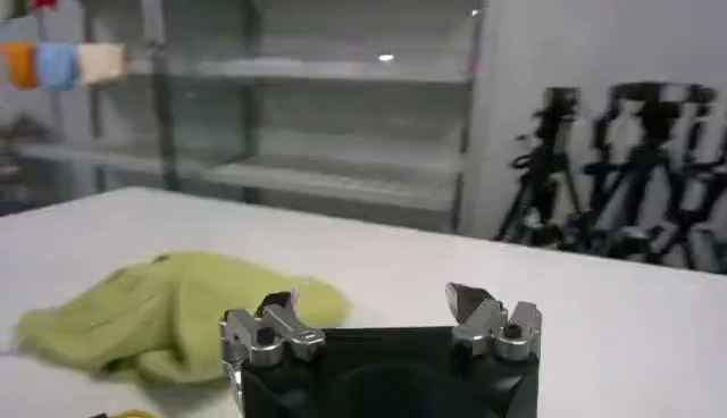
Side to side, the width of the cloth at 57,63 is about 16 centimeters.
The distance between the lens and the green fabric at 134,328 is 30 centimeters.
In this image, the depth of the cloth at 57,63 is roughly 143 centimeters.
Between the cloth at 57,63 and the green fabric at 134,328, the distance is 165 centimeters.
